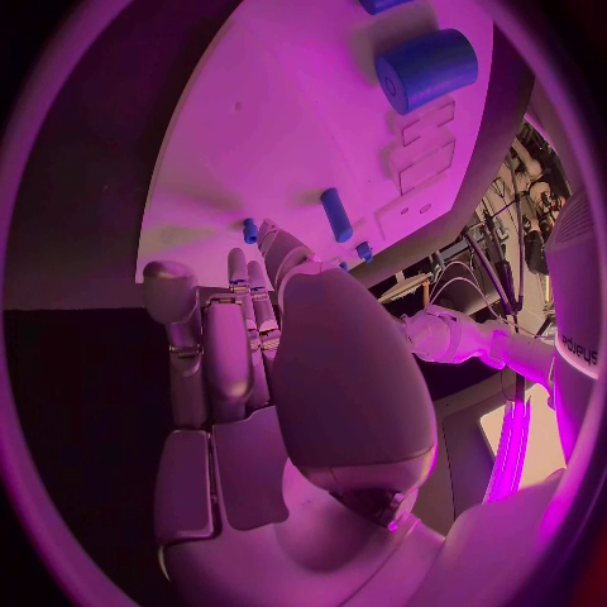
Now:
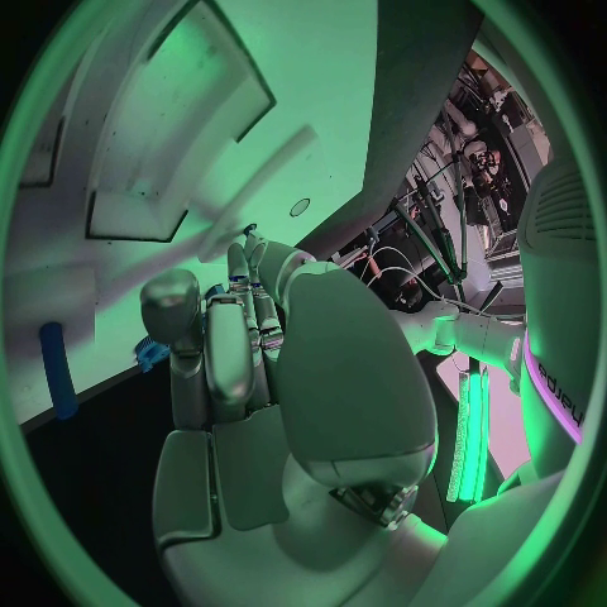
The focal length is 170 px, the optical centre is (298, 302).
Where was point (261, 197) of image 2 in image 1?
[417, 196]
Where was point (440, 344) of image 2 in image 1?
[494, 357]
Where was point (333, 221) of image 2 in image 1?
[427, 230]
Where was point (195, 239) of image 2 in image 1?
[385, 204]
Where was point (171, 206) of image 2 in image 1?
[411, 182]
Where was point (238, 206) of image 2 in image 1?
[409, 196]
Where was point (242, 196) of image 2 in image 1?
[412, 192]
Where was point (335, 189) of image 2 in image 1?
[439, 205]
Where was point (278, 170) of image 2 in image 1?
[429, 186]
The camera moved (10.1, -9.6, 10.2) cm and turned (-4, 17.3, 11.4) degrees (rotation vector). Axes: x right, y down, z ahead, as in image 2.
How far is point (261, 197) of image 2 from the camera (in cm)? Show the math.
Same point in image 1: (417, 196)
Lens distortion: too large to triangulate
Depth by eye: about 10.8 cm
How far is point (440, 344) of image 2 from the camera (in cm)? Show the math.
Same point in image 1: (494, 357)
Lens distortion: too large to triangulate
Depth by eye: about 36.4 cm
